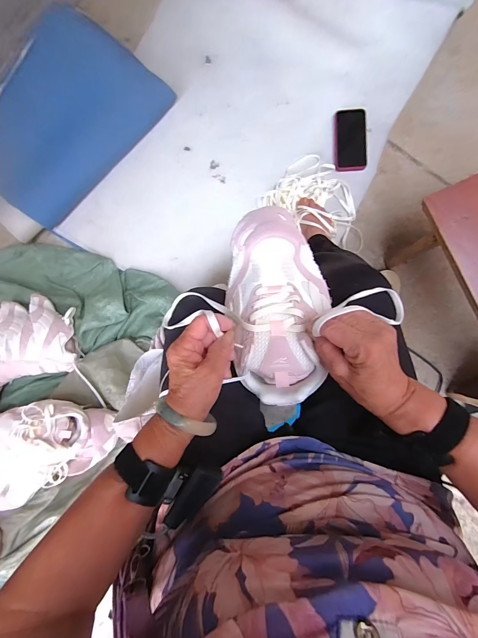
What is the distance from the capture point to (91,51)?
2.497ft

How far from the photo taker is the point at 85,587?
23.6 cm

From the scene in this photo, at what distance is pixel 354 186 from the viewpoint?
772mm

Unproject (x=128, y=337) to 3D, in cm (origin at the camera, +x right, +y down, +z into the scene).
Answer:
(-29.8, 5.1, 79.8)

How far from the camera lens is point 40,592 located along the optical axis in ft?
0.729

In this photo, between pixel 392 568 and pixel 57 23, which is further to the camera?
pixel 57 23

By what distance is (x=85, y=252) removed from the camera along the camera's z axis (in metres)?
0.813

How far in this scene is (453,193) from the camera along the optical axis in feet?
1.688

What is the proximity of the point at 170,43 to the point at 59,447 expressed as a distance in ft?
3.620

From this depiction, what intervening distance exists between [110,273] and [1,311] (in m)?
0.282

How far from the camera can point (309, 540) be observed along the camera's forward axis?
0.771ft

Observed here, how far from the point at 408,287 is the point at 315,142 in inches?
18.08

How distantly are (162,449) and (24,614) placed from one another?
139mm

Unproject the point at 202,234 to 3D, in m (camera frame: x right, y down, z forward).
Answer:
(-0.103, -0.238, 0.836)

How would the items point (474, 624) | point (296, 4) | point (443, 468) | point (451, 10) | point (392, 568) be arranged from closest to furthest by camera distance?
point (474, 624), point (392, 568), point (443, 468), point (451, 10), point (296, 4)

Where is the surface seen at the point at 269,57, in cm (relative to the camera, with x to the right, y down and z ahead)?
(8.7, -74.2, 84.4)

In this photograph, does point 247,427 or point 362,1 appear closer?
point 247,427

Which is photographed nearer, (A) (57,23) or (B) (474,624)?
(B) (474,624)

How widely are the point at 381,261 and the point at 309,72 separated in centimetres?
56.5

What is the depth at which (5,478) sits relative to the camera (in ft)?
2.277

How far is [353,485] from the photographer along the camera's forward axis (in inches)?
11.66

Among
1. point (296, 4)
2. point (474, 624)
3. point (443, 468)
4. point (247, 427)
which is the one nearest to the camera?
point (474, 624)

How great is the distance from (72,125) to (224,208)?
486mm
